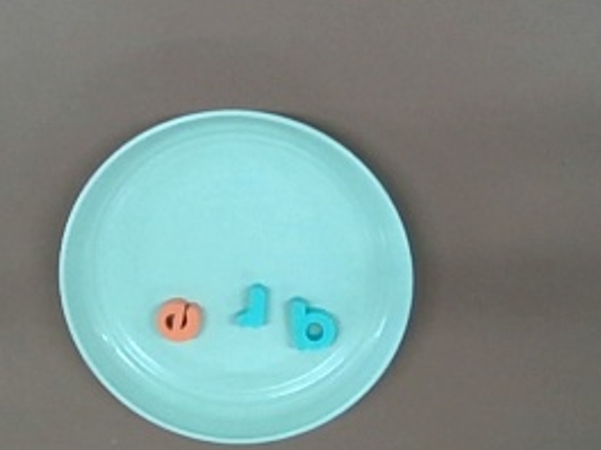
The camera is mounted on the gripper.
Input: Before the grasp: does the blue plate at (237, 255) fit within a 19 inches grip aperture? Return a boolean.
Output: True
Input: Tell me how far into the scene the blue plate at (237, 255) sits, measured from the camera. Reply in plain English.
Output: In this image, the depth of the blue plate at (237, 255) is roughly 20.2 inches.
